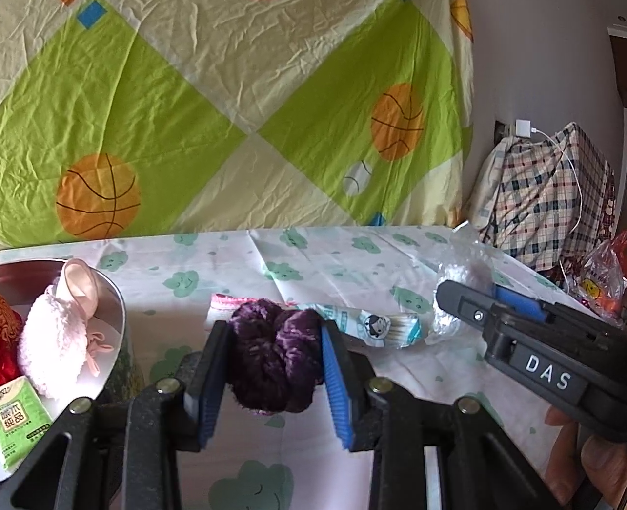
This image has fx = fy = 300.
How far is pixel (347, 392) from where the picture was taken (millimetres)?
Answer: Its depth is about 78 millimetres.
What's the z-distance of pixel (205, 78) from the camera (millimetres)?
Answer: About 358 millimetres from the camera.
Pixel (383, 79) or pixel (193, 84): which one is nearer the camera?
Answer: Going with pixel (193, 84).
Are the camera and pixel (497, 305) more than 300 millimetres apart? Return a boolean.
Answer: False
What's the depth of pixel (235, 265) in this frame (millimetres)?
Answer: I'd say 391 millimetres.
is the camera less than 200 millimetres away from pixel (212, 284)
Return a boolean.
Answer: False
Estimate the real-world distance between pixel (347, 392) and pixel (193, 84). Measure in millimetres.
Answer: I'd say 435 millimetres.
